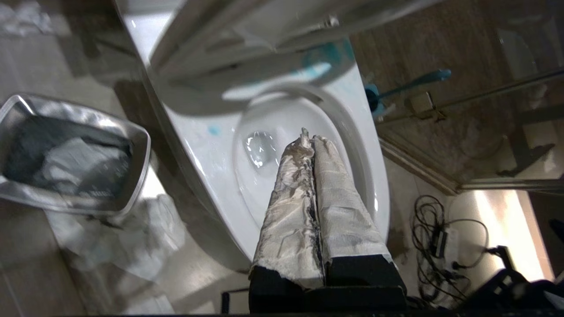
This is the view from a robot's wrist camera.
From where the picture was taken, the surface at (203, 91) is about 41.1cm away.
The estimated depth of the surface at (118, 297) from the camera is 61.6cm.
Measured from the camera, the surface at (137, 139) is 53.2cm away.
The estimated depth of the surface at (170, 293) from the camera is 67.0cm.
